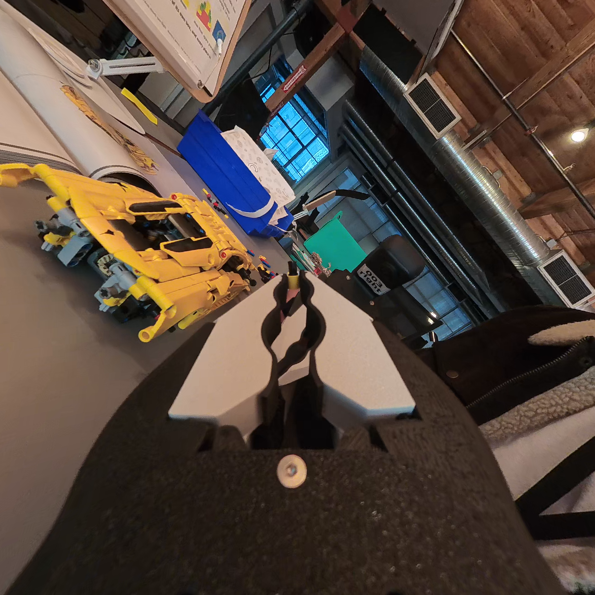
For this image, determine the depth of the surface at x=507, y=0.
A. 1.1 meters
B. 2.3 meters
B
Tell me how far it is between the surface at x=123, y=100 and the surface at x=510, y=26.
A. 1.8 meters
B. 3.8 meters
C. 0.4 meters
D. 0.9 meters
B
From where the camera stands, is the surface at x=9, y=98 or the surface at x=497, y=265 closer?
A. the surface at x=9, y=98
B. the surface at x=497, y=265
A
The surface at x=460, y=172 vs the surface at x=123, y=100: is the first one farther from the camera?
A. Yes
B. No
A
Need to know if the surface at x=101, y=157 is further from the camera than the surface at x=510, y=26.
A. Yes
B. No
B
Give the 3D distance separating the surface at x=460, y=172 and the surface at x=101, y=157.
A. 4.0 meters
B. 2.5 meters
A
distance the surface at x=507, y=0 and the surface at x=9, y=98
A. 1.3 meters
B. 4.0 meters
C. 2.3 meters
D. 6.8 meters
B
